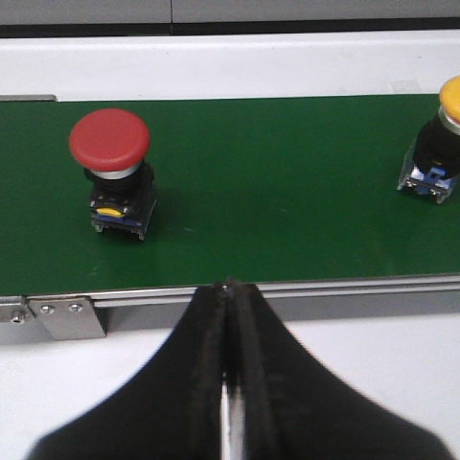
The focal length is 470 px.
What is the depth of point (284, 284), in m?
0.273
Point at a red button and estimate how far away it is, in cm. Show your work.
Position in the image: (110, 139)
Edges: (69, 139), (149, 139)
Apparent size = 149 - 69 = 80 px
Real size: about 3.9 cm
Distance from the camera = focal length * real size / apparent size = 470 * 3.9 / 80 = 22.9 cm
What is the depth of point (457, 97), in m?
0.256
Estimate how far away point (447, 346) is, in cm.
33.0
